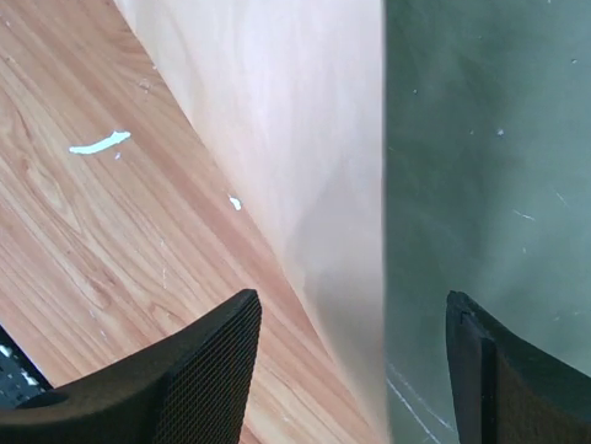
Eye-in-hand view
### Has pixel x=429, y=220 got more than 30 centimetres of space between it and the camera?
No

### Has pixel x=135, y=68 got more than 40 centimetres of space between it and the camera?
No

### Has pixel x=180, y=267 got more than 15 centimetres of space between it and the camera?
Yes

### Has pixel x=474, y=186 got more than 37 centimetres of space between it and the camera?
No

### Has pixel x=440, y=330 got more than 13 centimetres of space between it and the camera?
Yes

